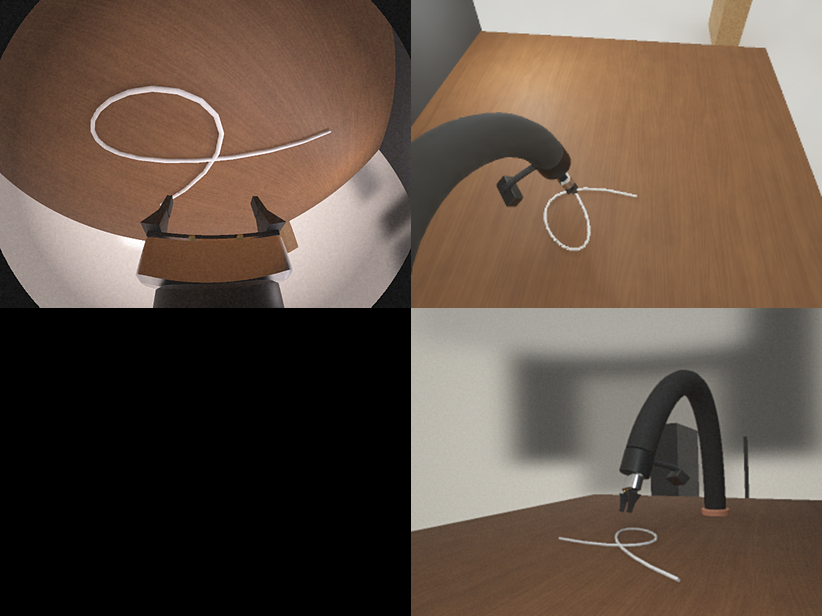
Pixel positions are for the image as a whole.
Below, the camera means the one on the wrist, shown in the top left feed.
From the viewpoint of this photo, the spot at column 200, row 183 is 242 mm away.
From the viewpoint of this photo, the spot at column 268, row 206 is 389 mm away.
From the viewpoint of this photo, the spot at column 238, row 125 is 166 mm away.
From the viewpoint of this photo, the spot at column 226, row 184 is 256 mm away.
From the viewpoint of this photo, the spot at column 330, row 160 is 264 mm away.
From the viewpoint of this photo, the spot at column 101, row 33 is 68 mm away.
